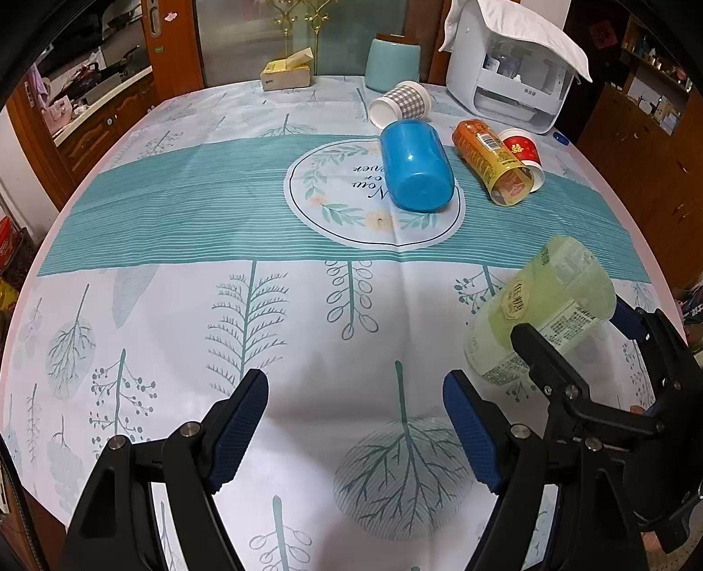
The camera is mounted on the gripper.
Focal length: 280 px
### Find the distance between the table at (172, 230) and the pale green cup at (541, 311). (in cm)
31.7 centimeters

### What's the camera's distance to the pale green cup at (541, 311) in cm?
11.6 centimeters

### Work out how far the spot at pixel (534, 283) is from the spot at pixel (482, 393). (in cm)
9.9 centimeters

### What's the camera's distance to the table at (172, 230) in cm?
24.4 centimeters

### What's the distance to the spot at pixel (471, 422) from the camera position in cm?
8.1 centimeters

### Measured from the camera, is the spot at pixel (201, 410) farther than the spot at pixel (203, 326)? True or false?
False

